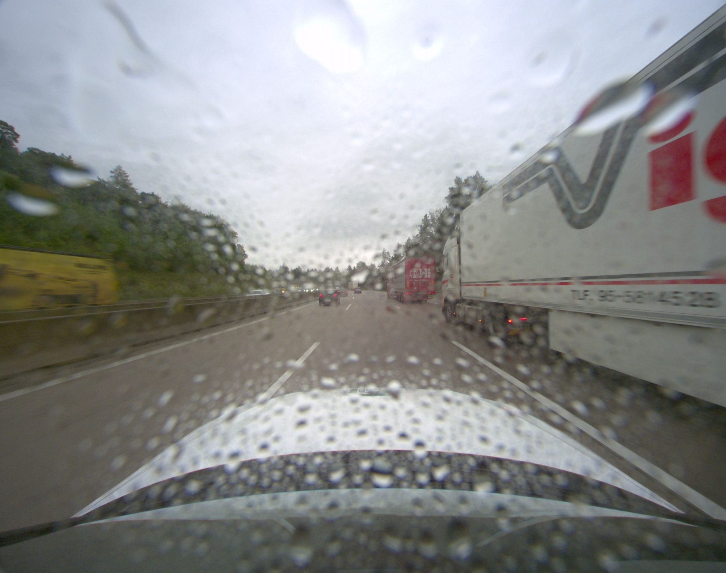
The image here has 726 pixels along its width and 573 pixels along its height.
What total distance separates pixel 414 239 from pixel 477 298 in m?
14.8

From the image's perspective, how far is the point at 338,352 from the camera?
21.2 feet

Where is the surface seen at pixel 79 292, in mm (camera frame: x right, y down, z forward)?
(-18102, 465, 17057)

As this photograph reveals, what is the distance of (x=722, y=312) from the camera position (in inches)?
98.6

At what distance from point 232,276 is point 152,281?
31.8 metres

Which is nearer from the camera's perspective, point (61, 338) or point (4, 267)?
point (61, 338)

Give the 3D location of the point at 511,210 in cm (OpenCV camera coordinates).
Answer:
(321, -165, 609)

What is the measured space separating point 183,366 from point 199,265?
6648 cm

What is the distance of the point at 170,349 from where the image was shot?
7.24 meters

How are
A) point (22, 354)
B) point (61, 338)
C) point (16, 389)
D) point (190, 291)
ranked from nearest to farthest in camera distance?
point (16, 389) < point (22, 354) < point (61, 338) < point (190, 291)

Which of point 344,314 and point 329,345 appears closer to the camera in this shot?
point 329,345

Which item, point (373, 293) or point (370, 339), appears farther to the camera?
point (373, 293)

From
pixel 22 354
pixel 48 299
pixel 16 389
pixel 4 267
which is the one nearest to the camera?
pixel 16 389

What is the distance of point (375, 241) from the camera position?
73.7 ft

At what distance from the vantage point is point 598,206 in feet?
12.5

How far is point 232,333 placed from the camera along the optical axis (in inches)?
374

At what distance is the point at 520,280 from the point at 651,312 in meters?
2.78

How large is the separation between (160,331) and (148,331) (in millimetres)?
501

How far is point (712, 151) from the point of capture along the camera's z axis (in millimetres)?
2541

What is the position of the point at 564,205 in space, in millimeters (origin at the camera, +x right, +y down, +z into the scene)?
(3203, -1279, 4424)

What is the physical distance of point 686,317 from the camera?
2.76m

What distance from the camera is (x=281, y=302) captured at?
845 inches

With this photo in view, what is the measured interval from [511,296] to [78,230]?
73205 mm
